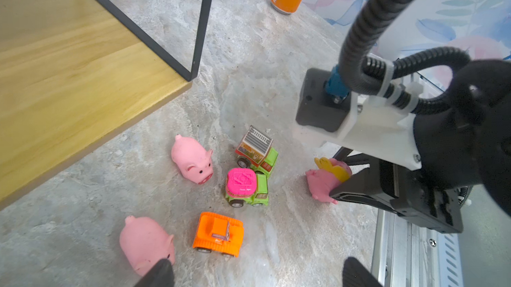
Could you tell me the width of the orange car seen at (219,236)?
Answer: 4.0cm
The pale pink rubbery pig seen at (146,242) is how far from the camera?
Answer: 17.3cm
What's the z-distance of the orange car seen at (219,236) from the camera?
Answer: 19.1cm
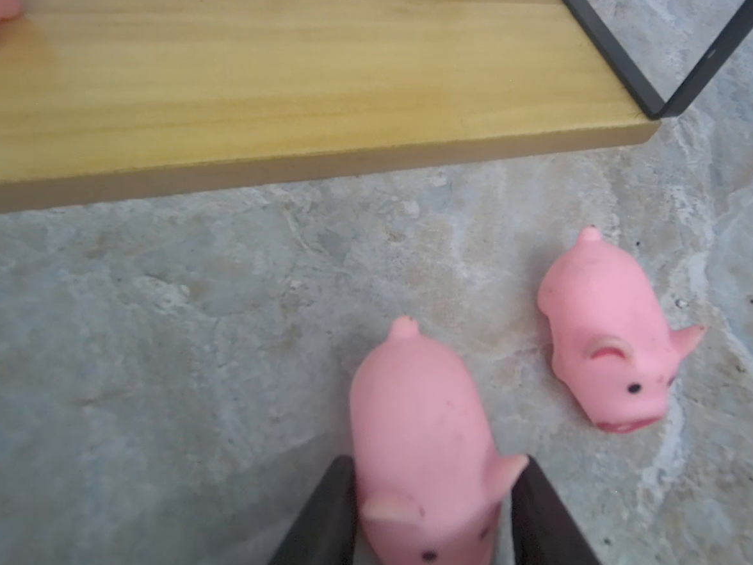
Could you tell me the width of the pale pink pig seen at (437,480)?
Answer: 2.9cm
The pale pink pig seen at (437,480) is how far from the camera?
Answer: 8.0cm
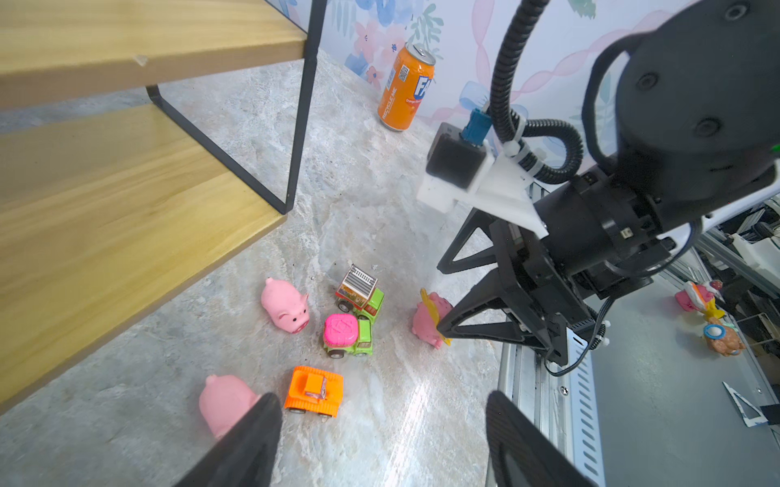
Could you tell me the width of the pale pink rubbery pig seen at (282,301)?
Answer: 4.5cm
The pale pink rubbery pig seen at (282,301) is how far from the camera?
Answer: 23.4cm
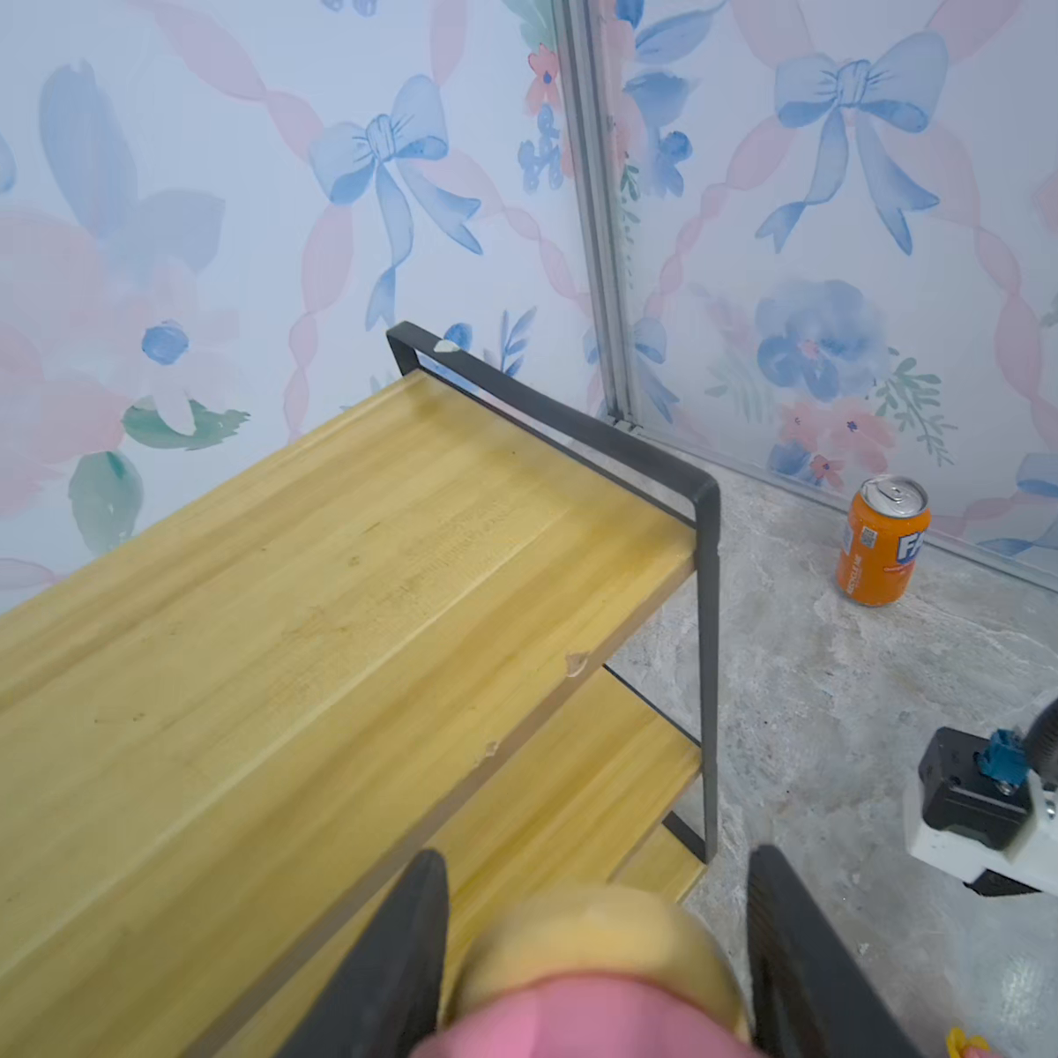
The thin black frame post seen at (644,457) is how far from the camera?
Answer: 20.6cm
